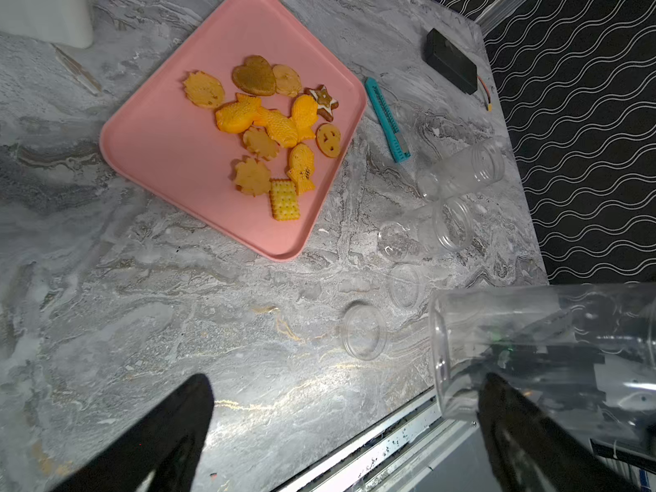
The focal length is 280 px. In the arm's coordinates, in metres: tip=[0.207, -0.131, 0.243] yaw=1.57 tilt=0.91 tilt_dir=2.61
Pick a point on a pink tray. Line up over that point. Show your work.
Pink tray: pixel (161, 141)
Spot straight below the gripper: (225, 345)
Gap right in the image ≈ -0.082 m
Gap up in the image ≈ 0.189 m
Image right, in the arm's axes = (cos(yaw), sin(yaw)) = (cos(1.57), sin(1.57)) = (0.001, 1.000)
Image up, in the arm's axes = (-sin(yaw), cos(yaw)) = (-1.000, 0.001)
Move = gap right × image right + gap up × image up = -0.082 × (0.001, 1.000) + 0.189 × (-1.000, 0.001) = (-0.189, -0.082) m
Goal = tip + move = (0.207, -0.131) + (-0.189, -0.082) = (0.018, -0.213) m
Distance to move = √((-0.189)² + (-0.082)²) = 0.206 m
Lined up to begin with (within 0.02 m)? 0.206 ≥ 0.02, so no
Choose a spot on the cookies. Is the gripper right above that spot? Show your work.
Cookies: pixel (269, 125)
Spot straight below the gripper: (225, 345)
Gap right in the image ≈ 0.023 m
Gap up in the image ≈ 0.241 m
Image right, in the arm's axes = (cos(yaw), sin(yaw)) = (cos(1.57), sin(1.57)) = (0.001, 1.000)
Image up, in the arm's axes = (-sin(yaw), cos(yaw)) = (-1.000, 0.001)
Move = gap right × image right + gap up × image up = 0.023 × (0.001, 1.000) + 0.241 × (-1.000, 0.001) = (-0.241, 0.023) m
Goal = tip + move = (0.207, -0.131) + (-0.241, 0.023) = (-0.034, -0.108) m
Distance to move = √((-0.241)² + 0.023²) = 0.242 m
Lined up (within 0.02 m)? 0.242 ≥ 0.02, so no
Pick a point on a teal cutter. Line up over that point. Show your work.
Teal cutter: pixel (385, 119)
Spot straight below the gripper: (225, 345)
Gap right in the image ≈ 0.212 m
Gap up in the image ≈ 0.325 m
Image right, in the arm's axes = (cos(yaw), sin(yaw)) = (cos(1.57), sin(1.57)) = (0.001, 1.000)
Image up, in the arm's axes = (-sin(yaw), cos(yaw)) = (-1.000, 0.001)
Move = gap right × image right + gap up × image up = 0.212 × (0.001, 1.000) + 0.325 × (-1.000, 0.001) = (-0.325, 0.212) m
Goal = tip + move = (0.207, -0.131) + (-0.325, 0.212) = (-0.118, 0.081) m
Distance to move = √((-0.325)² + 0.212²) = 0.388 m
Lined up to begin with (within 0.02 m)? 0.388 ≥ 0.02, so no
